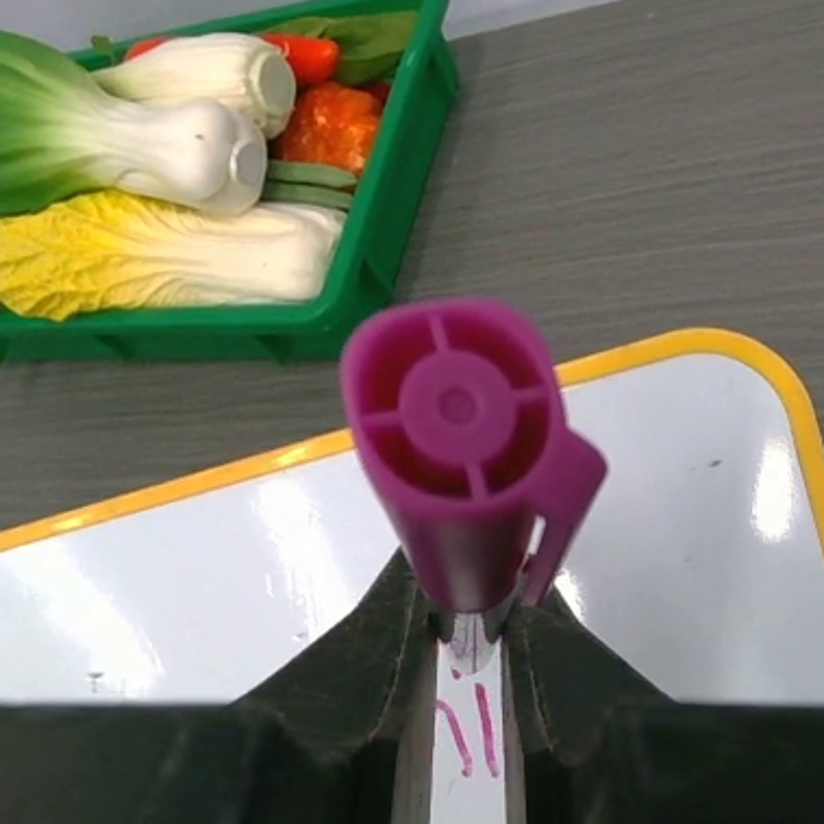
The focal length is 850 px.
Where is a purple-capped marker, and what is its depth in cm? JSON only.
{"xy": [470, 451], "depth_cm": 5.4}
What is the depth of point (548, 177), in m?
0.48
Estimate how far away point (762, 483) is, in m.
0.19
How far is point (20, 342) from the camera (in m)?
0.55
